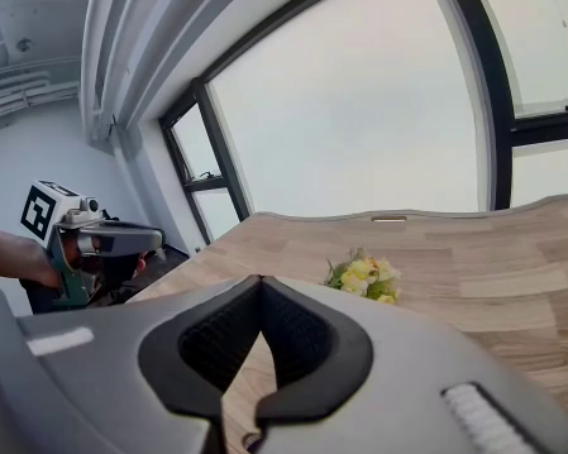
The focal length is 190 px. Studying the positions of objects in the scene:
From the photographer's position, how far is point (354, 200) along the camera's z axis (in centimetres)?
111.5

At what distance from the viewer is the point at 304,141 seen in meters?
1.075

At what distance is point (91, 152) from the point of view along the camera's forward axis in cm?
180.3

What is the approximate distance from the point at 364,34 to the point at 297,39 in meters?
0.374

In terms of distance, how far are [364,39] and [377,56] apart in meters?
0.104

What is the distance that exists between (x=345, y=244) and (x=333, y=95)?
30.48 inches

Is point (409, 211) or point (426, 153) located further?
point (426, 153)

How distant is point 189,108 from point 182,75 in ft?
1.343

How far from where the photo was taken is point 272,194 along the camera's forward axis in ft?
4.765

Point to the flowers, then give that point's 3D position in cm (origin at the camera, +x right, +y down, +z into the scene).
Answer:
[366,276], at (16.2, 10.1, 37.4)

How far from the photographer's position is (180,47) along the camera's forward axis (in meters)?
0.740

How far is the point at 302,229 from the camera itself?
0.768m

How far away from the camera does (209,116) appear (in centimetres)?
126.1

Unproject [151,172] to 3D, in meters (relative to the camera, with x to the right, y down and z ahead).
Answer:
(-1.551, -0.577, 1.846)

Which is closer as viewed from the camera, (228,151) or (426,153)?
(426,153)

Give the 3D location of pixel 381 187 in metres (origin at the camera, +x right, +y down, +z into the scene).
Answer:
(0.537, -0.196, 0.985)

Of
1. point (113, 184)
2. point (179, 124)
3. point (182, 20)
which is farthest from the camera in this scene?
point (113, 184)

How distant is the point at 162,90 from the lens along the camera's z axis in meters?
1.076
